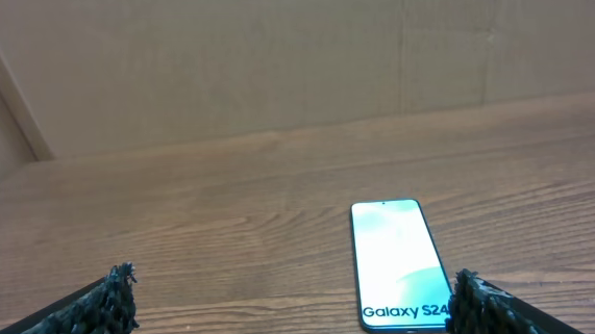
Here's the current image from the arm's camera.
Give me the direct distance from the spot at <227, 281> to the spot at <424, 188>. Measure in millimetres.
249 mm
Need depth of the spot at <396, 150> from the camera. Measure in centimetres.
49.5 cm
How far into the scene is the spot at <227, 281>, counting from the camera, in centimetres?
32.2 cm
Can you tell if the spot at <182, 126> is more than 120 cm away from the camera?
no
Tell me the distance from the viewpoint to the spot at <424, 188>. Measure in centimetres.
40.6 cm
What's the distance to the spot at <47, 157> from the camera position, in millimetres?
627 mm
